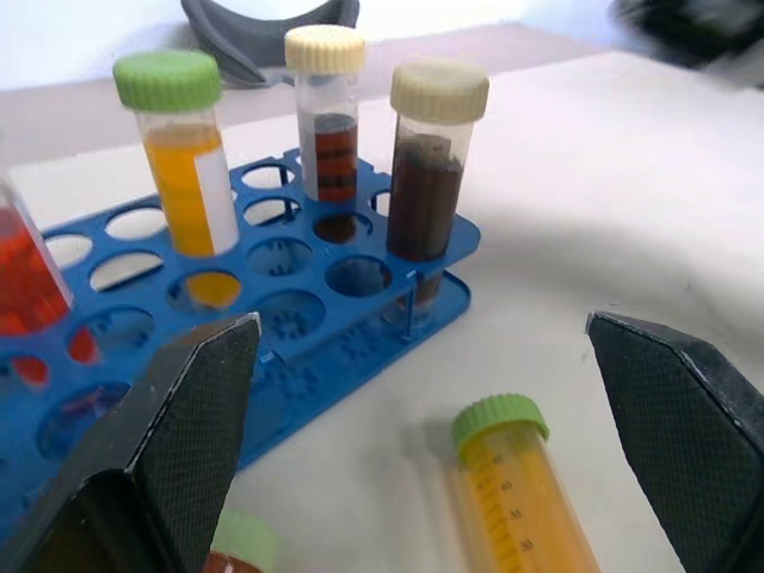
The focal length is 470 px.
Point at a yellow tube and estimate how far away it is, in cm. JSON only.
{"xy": [534, 536], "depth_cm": 13.7}
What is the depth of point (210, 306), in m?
0.189
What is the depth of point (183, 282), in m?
0.195
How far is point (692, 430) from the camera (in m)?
0.068
